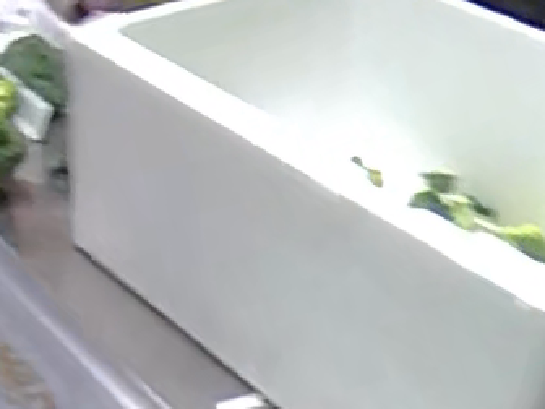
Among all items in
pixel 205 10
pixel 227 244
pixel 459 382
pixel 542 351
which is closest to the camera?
pixel 542 351

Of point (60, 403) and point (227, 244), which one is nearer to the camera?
point (60, 403)

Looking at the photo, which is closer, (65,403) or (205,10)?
(65,403)

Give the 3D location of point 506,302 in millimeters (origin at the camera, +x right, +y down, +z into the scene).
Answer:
(153, 66, 649)

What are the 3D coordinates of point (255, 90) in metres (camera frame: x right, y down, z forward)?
(-0.022, -0.127, 1.086)

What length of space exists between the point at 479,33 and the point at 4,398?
0.669 meters

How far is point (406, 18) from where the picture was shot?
1.085 metres

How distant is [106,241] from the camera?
3.368ft

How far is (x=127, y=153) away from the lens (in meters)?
0.957

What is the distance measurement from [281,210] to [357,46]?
35.3 cm

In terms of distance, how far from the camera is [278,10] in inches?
41.36

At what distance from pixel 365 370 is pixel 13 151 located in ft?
1.629

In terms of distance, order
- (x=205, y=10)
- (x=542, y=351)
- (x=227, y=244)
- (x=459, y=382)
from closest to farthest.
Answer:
(x=542, y=351), (x=459, y=382), (x=227, y=244), (x=205, y=10)

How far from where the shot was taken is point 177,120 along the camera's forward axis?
0.859m

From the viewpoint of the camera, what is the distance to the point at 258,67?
42.09 inches

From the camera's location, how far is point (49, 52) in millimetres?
1332

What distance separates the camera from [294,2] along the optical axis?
3.473ft

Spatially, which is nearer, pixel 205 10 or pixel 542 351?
pixel 542 351

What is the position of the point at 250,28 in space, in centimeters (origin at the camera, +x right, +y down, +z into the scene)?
(-2.6, -18.6, 103.8)

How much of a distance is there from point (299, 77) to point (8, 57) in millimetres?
467

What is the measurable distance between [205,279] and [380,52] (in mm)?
335

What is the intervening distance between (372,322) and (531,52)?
1.450ft

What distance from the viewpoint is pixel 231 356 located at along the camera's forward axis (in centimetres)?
96.5
